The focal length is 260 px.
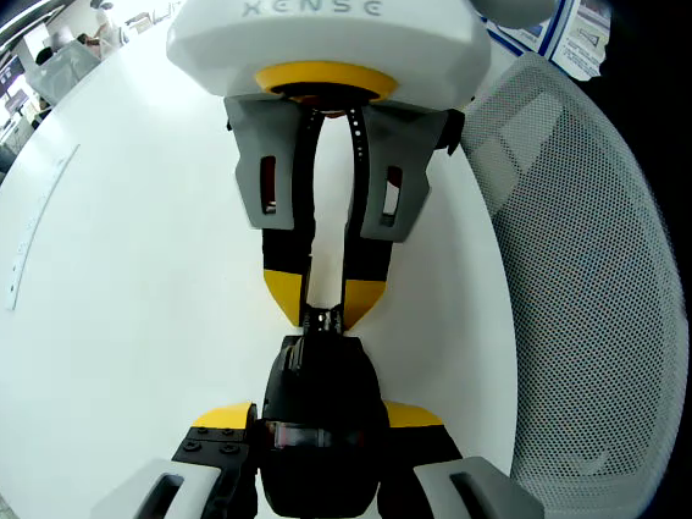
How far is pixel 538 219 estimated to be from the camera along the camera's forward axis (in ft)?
0.652

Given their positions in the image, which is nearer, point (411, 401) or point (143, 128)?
point (411, 401)

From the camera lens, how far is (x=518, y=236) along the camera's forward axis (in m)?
0.220

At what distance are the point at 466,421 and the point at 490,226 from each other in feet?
0.556

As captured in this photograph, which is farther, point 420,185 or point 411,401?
point 411,401

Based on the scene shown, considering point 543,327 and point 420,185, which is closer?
point 420,185

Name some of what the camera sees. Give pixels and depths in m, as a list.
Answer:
- tape measure (321,463): 0.065 m

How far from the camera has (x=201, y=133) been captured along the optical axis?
0.772ft

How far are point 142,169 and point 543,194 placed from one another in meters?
0.420

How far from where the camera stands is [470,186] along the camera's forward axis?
23.4cm

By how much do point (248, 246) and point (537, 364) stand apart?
267 mm

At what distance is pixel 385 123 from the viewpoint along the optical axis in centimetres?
9.0

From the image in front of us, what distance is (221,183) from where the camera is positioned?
20.7 centimetres

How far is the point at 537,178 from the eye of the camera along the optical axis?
0.656 ft

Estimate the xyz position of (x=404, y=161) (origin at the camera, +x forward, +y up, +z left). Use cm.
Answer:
(9.9, 4.0, -2.4)

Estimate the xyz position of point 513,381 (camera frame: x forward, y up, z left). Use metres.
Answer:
(0.160, -0.094, -0.137)

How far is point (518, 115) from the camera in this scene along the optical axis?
0.209 meters

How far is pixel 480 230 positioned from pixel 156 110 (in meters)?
0.446
